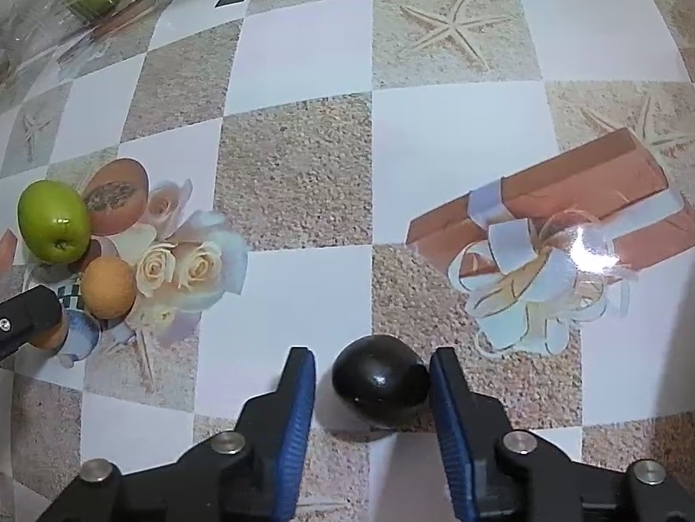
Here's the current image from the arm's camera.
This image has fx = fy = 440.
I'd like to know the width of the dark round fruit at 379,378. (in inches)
I'd put it at 1.1 in.
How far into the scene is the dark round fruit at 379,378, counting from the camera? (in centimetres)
I'd estimate 11.3 cm.
